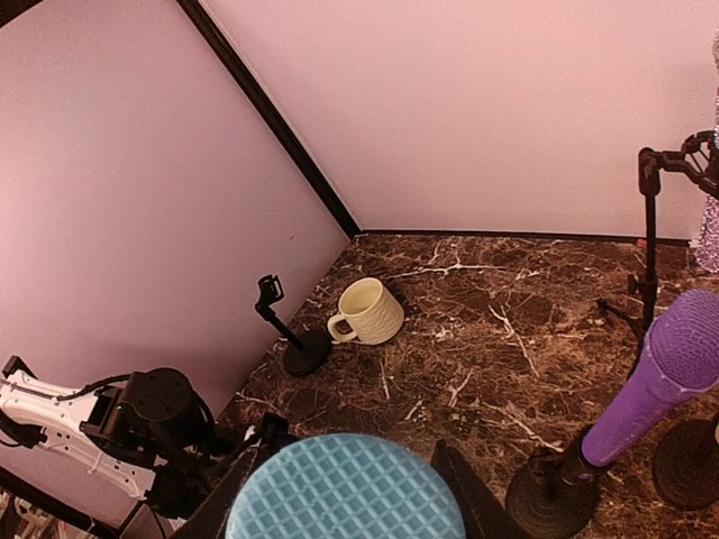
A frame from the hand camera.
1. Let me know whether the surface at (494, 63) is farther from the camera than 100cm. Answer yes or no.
no
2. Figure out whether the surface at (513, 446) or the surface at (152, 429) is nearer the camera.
surface at (152, 429)
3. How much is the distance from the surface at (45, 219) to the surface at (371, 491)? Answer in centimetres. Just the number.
77.4
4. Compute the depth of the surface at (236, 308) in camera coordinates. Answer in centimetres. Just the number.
86.4
